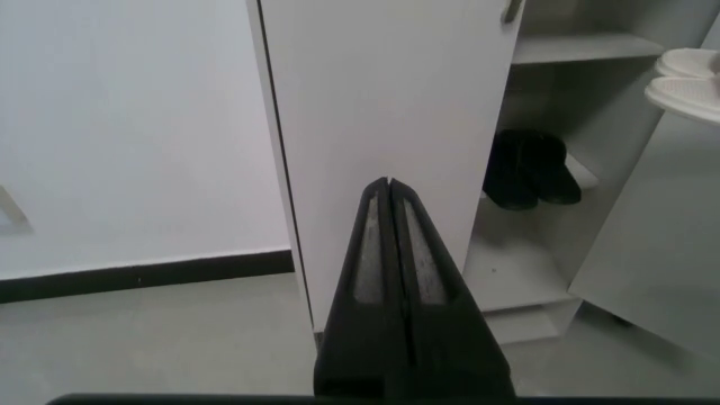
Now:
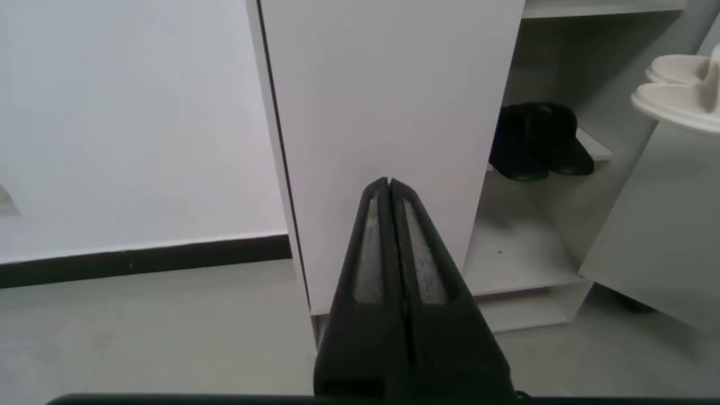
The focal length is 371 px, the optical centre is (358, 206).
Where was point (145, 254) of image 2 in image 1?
[153, 269]
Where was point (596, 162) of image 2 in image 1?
[583, 190]
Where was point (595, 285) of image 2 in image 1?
[584, 302]
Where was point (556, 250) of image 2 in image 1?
[547, 268]
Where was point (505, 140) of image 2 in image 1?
[499, 167]
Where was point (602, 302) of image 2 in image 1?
[592, 318]
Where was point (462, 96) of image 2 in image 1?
[457, 137]
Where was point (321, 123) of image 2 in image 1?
[326, 162]
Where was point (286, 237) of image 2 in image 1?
[289, 251]
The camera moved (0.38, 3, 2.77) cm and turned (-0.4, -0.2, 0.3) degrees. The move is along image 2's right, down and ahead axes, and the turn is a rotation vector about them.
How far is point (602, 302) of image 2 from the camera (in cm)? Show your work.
Match in image 1: (592, 318)
Lens distortion: small
With the camera's turn undone = (592, 318) rotated by (0.4, 0.2, -0.3) degrees = (594, 314)
Parallax in y = 314 − 302 = 12 px
Pixels from centre = 314 − 206 = 108 px
Depth = (focal length × move down − pixels from centre × move ahead) ÷ parallax = (371 × 3 − 108 × 2.77) ÷ 12 = (1113 − 299.16) ÷ 12 = 813.84 ÷ 12 = 67.8 cm
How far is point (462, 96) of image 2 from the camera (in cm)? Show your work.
Match in image 1: (457, 137)
Lens distortion: small
With the camera's turn undone = (457, 137) rotated by (0.4, 0.2, -0.3) degrees = (458, 134)
Parallax in y = 134 − 96 = 38 px
Pixels from centre = 134 − 206 = -72 px
Depth = (focal length × move down − pixels from centre × move ahead) ÷ parallax = (371 × 3 − (-72) × 2.77) ÷ 38 = (1113 − (-199.44)) ÷ 38 = 1312.44 ÷ 38 = 34.5 cm
